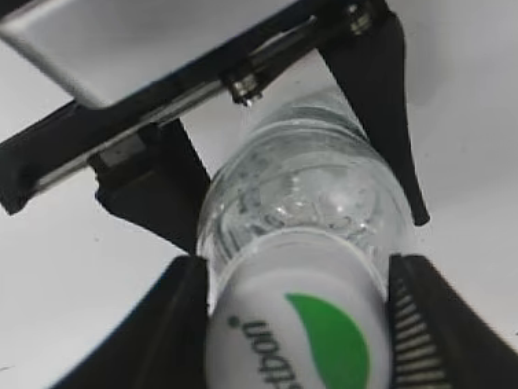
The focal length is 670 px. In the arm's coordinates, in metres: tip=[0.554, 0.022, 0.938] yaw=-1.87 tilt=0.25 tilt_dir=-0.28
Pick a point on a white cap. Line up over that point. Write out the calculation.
White cap: pixel (298, 364)
Where the gripper would land: (300, 306)
Offset right in the image ≈ 0.000 m
Offset up in the image ≈ -0.002 m
Image right, in the arm's axes = (cos(yaw), sin(yaw)) = (cos(-1.87), sin(-1.87)) = (-0.295, -0.956)
Image up, in the arm's axes = (-sin(yaw), cos(yaw)) = (0.956, -0.295)
Move = offset right * image right + offset up * image up = 0.000 * (-0.295, -0.956) + (-0.002) * (0.956, -0.295) = (-0.002, 0.001) m
New position = tip + move = (0.554, 0.022) + (-0.002, 0.001) = (0.552, 0.023) m
Distance to move = sqrt((-0.002)^2 + 0.001^2) = 0.002 m
Lined up already (within 0.02 m)? 0.002 < 0.02, so yes
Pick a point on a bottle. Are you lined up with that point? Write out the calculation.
Bottle: pixel (293, 191)
Where the gripper would land: (300, 306)
Offset right in the image ≈ -0.001 m
Offset up in the image ≈ 0.012 m
Image right, in the arm's axes = (cos(yaw), sin(yaw)) = (cos(-1.87), sin(-1.87)) = (-0.295, -0.956)
Image up, in the arm's axes = (-sin(yaw), cos(yaw)) = (0.956, -0.295)
Move = offset right * image right + offset up * image up = -0.001 * (-0.295, -0.956) + 0.012 * (0.956, -0.295) = (0.012, -0.003) m
New position = tip + move = (0.554, 0.022) + (0.012, -0.003) = (0.566, 0.019) m
Distance to move = sqrt(0.012^2 + (-0.003)^2) = 0.012 m
Lined up (within 0.02 m)? 0.012 < 0.02, so yes
